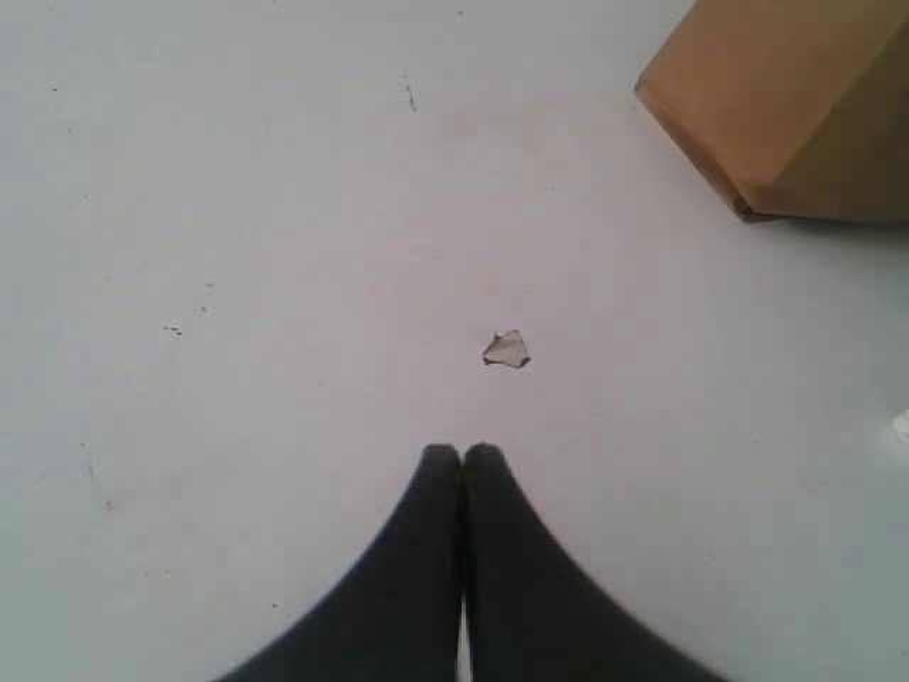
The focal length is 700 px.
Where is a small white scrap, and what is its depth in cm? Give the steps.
Position in the image: (506, 351)
Endpoints: (482, 357), (525, 347)
Span in pixels = sqrt((525 - 482)**2 + (357 - 347)**2) = 44 px
True span ~ 2.1 cm
Distance = focal length * true span / span in pixels = 700 * 2.1 / 44 = 33.4 cm
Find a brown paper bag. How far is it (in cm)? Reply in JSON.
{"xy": [781, 95], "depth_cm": 34.7}
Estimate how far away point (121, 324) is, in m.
0.30
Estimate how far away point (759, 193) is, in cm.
37.0
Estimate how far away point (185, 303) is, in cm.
31.1
